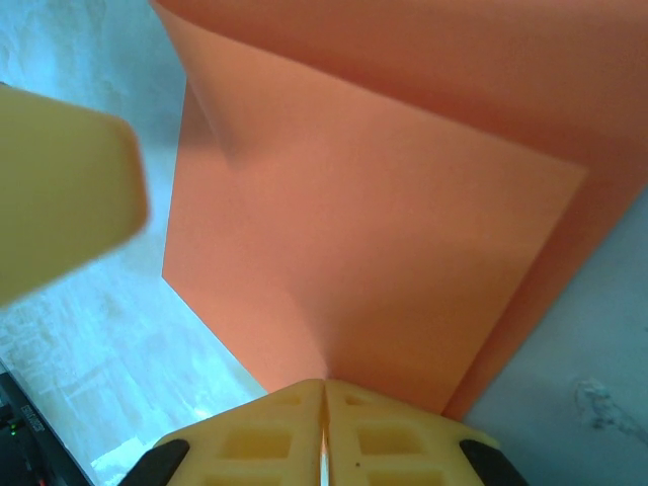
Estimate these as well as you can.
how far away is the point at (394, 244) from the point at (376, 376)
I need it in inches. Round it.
approx. 1 in

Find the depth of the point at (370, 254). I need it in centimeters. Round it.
approx. 8 cm

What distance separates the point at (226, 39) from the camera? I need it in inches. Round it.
approx. 3 in

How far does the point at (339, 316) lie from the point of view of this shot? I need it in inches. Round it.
approx. 3 in

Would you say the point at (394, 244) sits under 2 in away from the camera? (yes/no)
no

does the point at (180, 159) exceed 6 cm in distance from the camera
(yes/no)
yes

